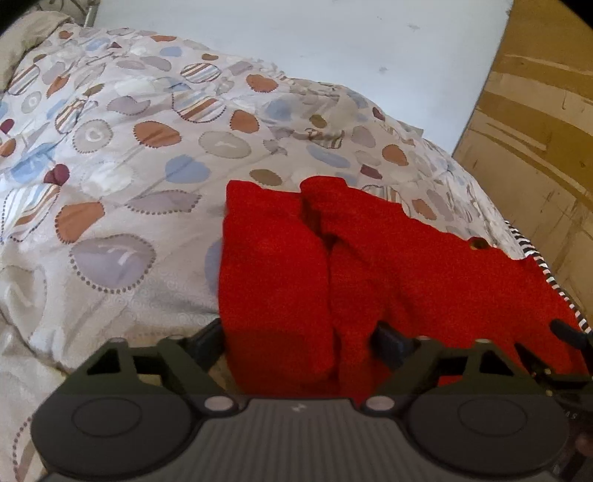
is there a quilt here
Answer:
yes
